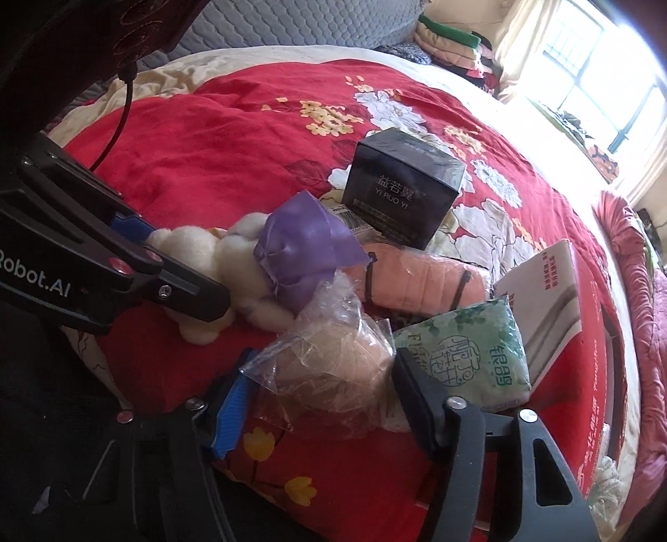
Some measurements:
At what distance from the camera does the plush appear? (Unit: mm)
About 110 mm from the camera.
Where in the image do you see the green tissue pack, and how far from the camera (in mm)?
467,355, 100 mm
If you stretched a string from the spot at 392,230 straight to the dark box at 402,186, how long would it be? (Unit: mm)
That's roughly 37 mm.
Locate a pink folded towel with one point.
425,284
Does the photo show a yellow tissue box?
no
